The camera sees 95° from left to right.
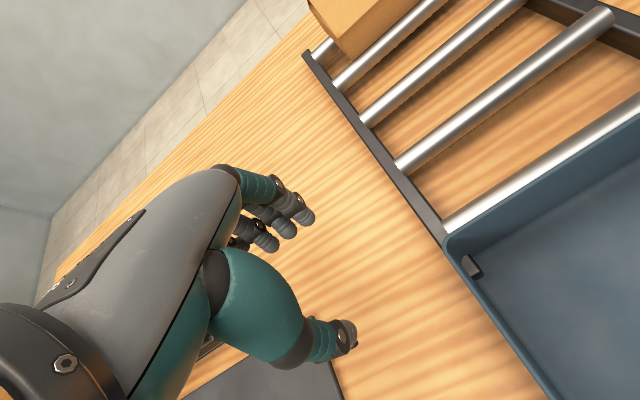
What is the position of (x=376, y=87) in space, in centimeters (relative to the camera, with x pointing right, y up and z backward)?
(7.3, 14.5, -37.9)

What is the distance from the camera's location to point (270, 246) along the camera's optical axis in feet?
0.70

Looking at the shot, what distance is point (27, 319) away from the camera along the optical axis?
0.180 ft

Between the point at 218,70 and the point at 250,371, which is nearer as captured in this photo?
the point at 250,371

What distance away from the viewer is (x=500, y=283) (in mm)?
232

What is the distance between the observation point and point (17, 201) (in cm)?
324.6

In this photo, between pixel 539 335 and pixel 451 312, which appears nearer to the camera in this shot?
pixel 539 335

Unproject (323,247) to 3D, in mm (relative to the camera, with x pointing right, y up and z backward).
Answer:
(4, -55, -338)

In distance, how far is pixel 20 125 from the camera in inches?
106.90

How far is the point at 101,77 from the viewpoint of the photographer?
2.67 metres

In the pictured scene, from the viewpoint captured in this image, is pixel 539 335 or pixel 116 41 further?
pixel 116 41

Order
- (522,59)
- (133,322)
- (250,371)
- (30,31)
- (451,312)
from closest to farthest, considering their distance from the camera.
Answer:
1. (133,322)
2. (451,312)
3. (522,59)
4. (250,371)
5. (30,31)

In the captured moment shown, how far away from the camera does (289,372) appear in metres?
0.30

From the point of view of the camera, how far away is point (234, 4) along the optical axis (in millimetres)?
2628

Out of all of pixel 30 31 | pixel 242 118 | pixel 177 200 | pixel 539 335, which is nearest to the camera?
pixel 177 200

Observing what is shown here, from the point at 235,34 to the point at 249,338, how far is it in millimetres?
2920

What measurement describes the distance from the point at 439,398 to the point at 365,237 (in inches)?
5.88

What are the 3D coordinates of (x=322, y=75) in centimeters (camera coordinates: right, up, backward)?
(0.4, 17.5, -41.2)

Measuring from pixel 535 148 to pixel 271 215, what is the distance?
232mm

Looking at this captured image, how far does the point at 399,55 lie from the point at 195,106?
2.45 m

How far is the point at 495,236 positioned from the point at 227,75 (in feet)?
8.21

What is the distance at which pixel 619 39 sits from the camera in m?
0.24

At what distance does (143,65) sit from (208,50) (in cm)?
61.6
